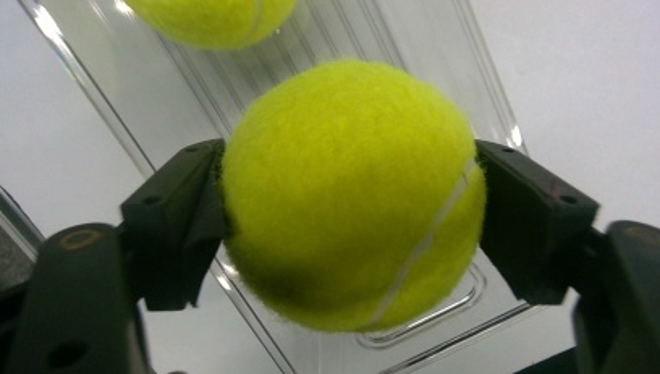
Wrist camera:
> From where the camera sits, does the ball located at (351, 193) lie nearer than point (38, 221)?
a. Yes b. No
a. Yes
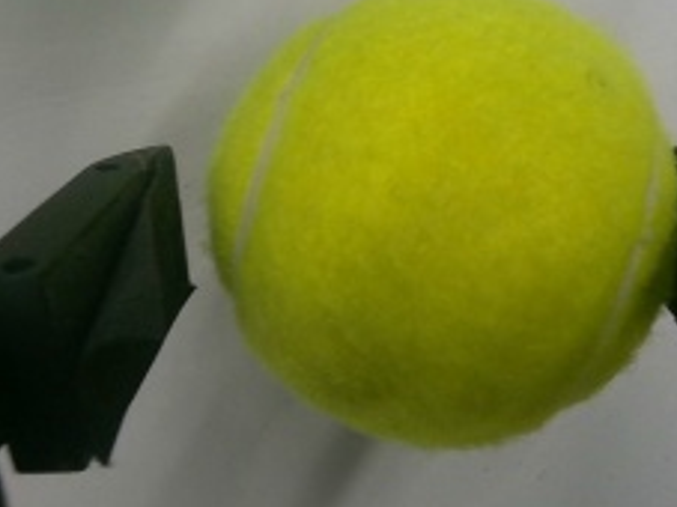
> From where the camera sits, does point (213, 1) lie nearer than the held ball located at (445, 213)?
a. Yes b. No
b. No
